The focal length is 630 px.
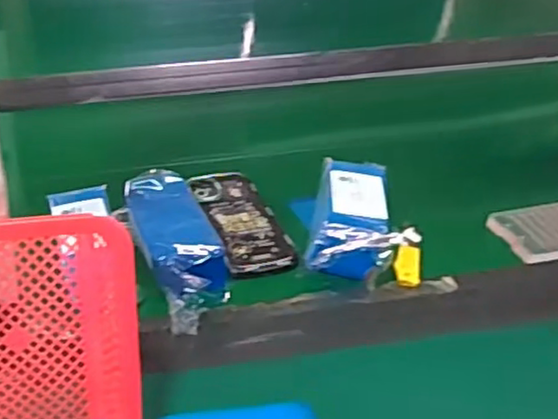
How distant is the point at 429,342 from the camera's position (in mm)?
593

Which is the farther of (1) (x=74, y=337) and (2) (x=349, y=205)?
(2) (x=349, y=205)

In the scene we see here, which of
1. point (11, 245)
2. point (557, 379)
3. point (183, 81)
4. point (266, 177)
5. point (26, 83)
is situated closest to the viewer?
point (11, 245)

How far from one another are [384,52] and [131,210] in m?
0.577

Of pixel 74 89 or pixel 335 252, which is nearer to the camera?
pixel 335 252

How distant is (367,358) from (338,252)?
95 millimetres

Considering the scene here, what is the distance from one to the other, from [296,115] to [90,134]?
2.370ft

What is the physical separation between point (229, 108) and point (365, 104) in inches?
19.55

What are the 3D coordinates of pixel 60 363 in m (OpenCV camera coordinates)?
(-0.159, 0.113, 0.442)

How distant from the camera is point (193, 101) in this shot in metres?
1.697

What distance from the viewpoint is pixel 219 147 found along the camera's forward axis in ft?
5.812

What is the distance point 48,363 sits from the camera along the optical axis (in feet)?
1.436

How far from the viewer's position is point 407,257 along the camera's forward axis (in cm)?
68.9

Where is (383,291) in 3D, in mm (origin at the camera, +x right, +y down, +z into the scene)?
(90, 77, 639)

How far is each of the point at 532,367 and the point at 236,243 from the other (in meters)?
0.268

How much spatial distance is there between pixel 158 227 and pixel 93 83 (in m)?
0.380

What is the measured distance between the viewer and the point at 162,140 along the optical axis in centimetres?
165.3

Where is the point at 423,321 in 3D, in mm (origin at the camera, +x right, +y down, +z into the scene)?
(122, 101, 627)

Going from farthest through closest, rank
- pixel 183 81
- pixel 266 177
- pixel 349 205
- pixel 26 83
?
pixel 266 177
pixel 183 81
pixel 26 83
pixel 349 205

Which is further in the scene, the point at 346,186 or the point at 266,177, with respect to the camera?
the point at 266,177

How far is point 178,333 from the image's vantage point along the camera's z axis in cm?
54.1

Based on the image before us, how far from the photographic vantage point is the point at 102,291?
0.434m

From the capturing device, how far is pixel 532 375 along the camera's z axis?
0.578 m
